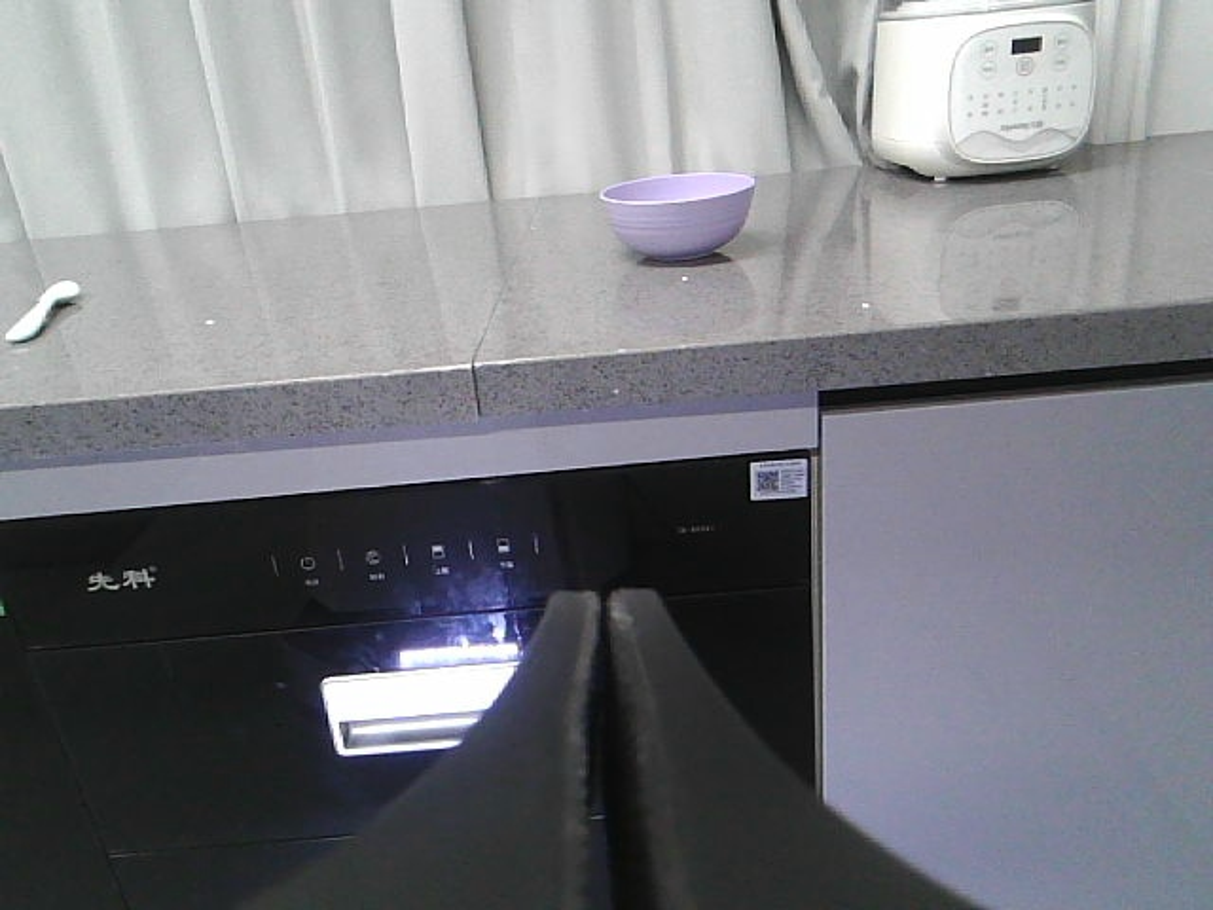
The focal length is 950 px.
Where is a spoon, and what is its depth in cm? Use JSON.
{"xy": [61, 292], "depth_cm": 86.5}
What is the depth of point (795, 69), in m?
1.147
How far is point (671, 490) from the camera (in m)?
0.662
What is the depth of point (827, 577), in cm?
68.8
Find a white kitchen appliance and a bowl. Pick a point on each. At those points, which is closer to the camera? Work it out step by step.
White kitchen appliance: pixel (982, 84), depth ~ 94.0 cm
Bowl: pixel (675, 217), depth ~ 75.8 cm
Compare the depths: 75.8 < 94.0
Closer: bowl
